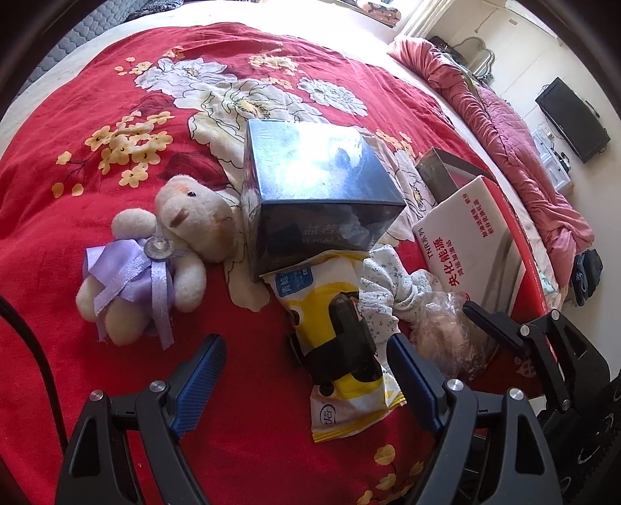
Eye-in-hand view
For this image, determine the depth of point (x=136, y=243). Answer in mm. 90 mm
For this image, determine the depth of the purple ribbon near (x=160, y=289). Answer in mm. 84 mm
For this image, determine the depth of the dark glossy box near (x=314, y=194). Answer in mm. 98 mm
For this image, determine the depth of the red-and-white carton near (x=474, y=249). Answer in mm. 148 mm
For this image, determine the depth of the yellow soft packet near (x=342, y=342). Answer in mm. 112 mm
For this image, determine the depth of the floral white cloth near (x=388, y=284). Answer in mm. 158 mm
